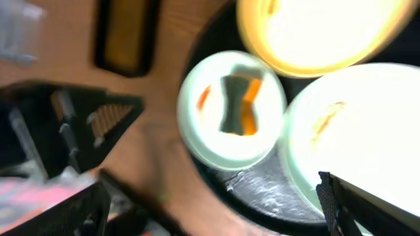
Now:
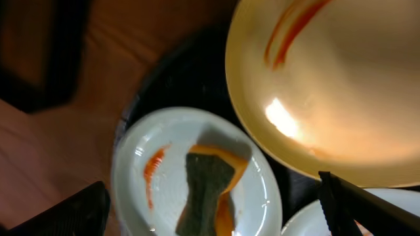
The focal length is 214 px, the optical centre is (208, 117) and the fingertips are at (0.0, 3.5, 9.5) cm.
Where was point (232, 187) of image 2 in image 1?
[252, 96]
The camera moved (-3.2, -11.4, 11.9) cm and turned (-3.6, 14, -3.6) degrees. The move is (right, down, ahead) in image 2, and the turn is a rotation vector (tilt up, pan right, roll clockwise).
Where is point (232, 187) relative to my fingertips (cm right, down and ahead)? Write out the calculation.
Same point in image 1: (252, 96)
Lens distortion: small
With the camera's turn undone = (252, 96) rotated by (3.6, -14, 3.6) degrees = (201, 84)
Shift in y = 84 - 187 = -103 px
Pixels from centre = 84 - 117 = -33 px
Depth = (focal length * move down - pixels from centre * move ahead) / shift = (214 * (-11.4) - (-33) * 11.9) / (-103) = (-2439.6 - (-392.7)) / (-103) = -2046.9 / (-103) = 19.9 cm
Right of the camera = (x - centre x) * depth / focal length = (232 - 208) * 19.9 / 214 = 2.2 cm
Down from the camera = (y - centre y) * depth / focal length = (187 - 117) * 19.9 / 214 = 6.5 cm
From the fingertips = (right, down, depth) - fingertips = (2.2, 6.5, 19.9) - (0.0, 3.5, 9.5) = (2.2, 3.0, 10.4) cm
Between the fingers? no
